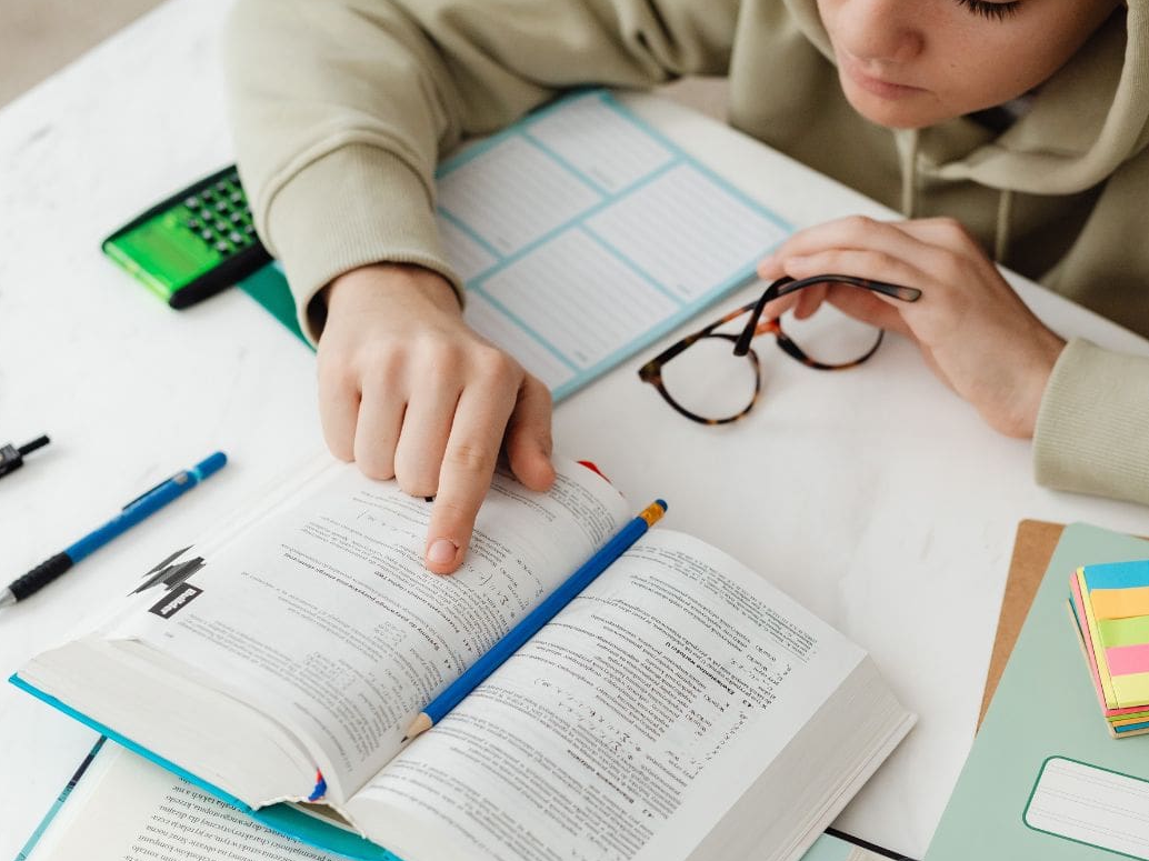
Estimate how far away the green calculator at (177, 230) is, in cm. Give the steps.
Opposite edges: (107, 257), (241, 182)
Real size across the line of sight ≈ 11.0 cm
Apparent size = √((241 - 107)² + (257 - 182)²) = 154 px
Focal length ≈ 1340 px
Depth = focal length · real size / apparent size = 1340 · 11.0 / 154 = 95.7 cm
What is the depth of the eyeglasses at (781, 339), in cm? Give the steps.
Opposite edges: (666, 404), (919, 289)
Real size across the line of sight ≈ 18.9 cm
Apparent size = √((919 - 666)² + (404 - 289)²) = 278 px
Depth = focal length · real size / apparent size = 1340 · 18.9 / 278 = 91.1 cm
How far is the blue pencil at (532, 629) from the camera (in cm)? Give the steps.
Opposite edges: (406, 739), (665, 502)
Real size across the line of sight ≈ 18.9 cm
Apparent size = √((665 - 406)² + (739 - 502)²) = 351 px
Depth = focal length · real size / apparent size = 1340 · 18.9 / 351 = 72.2 cm
